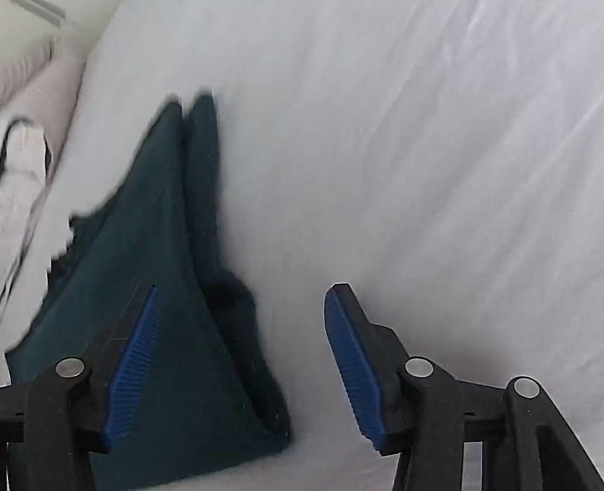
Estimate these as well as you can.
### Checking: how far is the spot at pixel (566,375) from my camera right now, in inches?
The spot at pixel (566,375) sits about 3.4 in away.

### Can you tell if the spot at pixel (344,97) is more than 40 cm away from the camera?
No.

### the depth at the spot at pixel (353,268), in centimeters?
It's about 14.8 cm away.

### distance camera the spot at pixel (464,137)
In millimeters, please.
The spot at pixel (464,137) sits about 129 mm away.

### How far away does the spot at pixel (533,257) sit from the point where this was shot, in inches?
The camera is 4.0 in from the spot at pixel (533,257).

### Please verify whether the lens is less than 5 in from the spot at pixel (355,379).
Yes.

